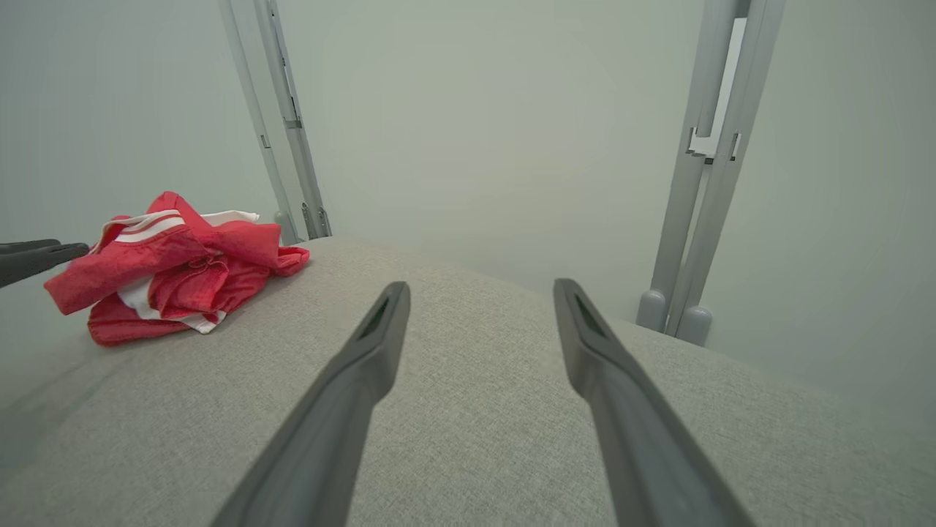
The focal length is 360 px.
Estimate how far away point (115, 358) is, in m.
0.330
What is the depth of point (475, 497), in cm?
19.5
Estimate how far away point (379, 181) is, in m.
0.947
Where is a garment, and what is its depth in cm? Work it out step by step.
Location: (176, 281)
Endpoints: (140, 216), (215, 327)
Apparent span = √((215 − 140)² + (327 − 216)²) = 134 px
Physical span ≈ 12.3 cm
Distance from the camera = focal length × physical span / apparent span = 360 × 12.3 / 134 = 33.0 cm
